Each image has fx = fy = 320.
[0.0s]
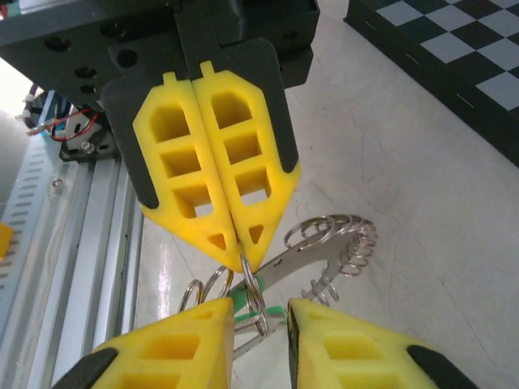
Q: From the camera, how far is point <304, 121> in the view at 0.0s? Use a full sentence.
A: Point <304, 121> in the view at 0.0s is at a depth of 35.9 cm.
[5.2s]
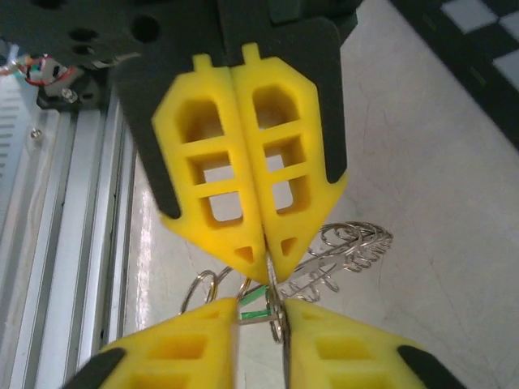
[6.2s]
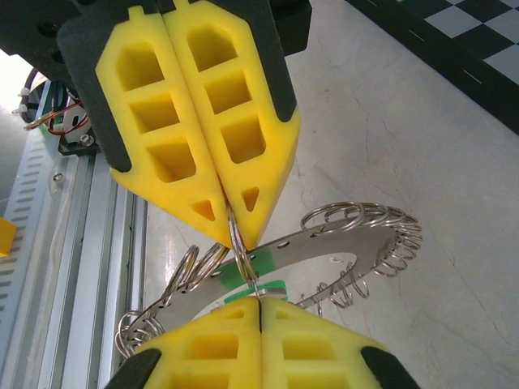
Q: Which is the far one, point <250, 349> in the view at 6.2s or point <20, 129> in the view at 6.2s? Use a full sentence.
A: Given point <250, 349> in the view at 6.2s and point <20, 129> in the view at 6.2s, the farther one from the lens is point <20, 129> in the view at 6.2s.
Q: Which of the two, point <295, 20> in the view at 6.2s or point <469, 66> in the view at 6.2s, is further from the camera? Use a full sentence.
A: Measured from the camera, the farther of point <295, 20> in the view at 6.2s and point <469, 66> in the view at 6.2s is point <469, 66> in the view at 6.2s.
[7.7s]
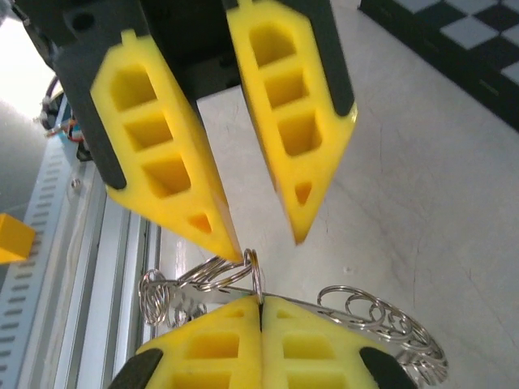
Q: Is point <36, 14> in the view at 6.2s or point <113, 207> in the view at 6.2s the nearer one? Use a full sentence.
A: Measured from the camera, the closer of point <36, 14> in the view at 6.2s and point <113, 207> in the view at 6.2s is point <36, 14> in the view at 6.2s.
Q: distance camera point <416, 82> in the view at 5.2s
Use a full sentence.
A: From where the picture was taken, point <416, 82> in the view at 5.2s is about 33.4 cm away.
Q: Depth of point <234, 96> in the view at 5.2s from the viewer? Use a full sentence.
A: The range from the camera to point <234, 96> in the view at 5.2s is 7.6 cm.
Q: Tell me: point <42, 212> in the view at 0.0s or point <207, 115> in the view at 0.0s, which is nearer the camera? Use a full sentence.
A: Point <42, 212> in the view at 0.0s and point <207, 115> in the view at 0.0s differ in depth, and the closer of them is point <207, 115> in the view at 0.0s.
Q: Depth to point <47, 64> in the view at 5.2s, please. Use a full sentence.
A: Point <47, 64> in the view at 5.2s sits 33.3 cm from the camera.
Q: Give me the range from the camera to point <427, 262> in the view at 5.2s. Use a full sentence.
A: The distance between the camera and point <427, 262> in the view at 5.2s comes out to 26.5 cm.
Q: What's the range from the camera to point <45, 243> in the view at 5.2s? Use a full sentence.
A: The picture puts point <45, 243> in the view at 5.2s at a depth of 27.3 cm.
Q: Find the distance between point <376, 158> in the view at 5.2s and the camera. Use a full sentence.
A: Point <376, 158> in the view at 5.2s sits 30.1 cm from the camera.
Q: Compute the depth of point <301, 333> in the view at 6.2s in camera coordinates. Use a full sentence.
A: The distance between the lens and point <301, 333> in the view at 6.2s is 7.0 cm.
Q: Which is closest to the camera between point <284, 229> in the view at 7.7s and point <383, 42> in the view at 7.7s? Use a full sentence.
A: Point <284, 229> in the view at 7.7s and point <383, 42> in the view at 7.7s differ in depth, and the closer of them is point <284, 229> in the view at 7.7s.
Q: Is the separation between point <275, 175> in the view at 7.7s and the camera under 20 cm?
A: Yes.
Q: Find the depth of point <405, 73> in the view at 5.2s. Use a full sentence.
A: Point <405, 73> in the view at 5.2s sits 33.9 cm from the camera.
